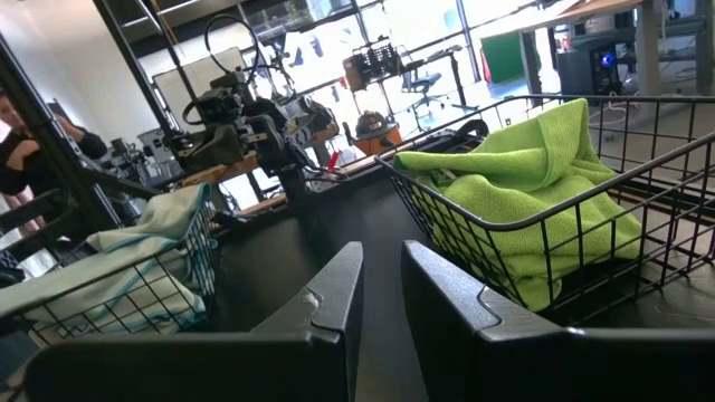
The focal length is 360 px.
Input: So which is further, the spot at (43,317) or the spot at (494,75)?
Output: The spot at (494,75).
Input: what depth is the spot at (67,326) at
Use inches.
Output: 16.5 inches.
Input: How far into the scene is the spot at (475,18), counting from the camera? Use inches.
Output: 145.3 inches.
Input: For my depth test, please say which of the spot at (43,122) and the spot at (377,239) is the farther object.
Output: The spot at (43,122).
